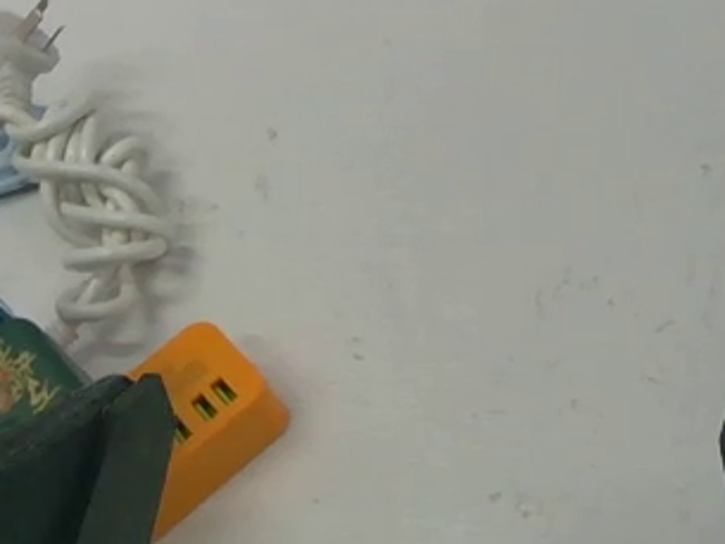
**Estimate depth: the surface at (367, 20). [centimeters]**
Around 54.9 cm.

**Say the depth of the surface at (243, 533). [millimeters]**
401 mm or so.

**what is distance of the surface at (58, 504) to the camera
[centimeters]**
About 11.5 cm.

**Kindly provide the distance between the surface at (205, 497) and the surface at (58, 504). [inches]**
About 12.1 in.

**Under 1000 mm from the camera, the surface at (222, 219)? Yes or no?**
Yes

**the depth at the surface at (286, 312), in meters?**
Around 0.455 m.

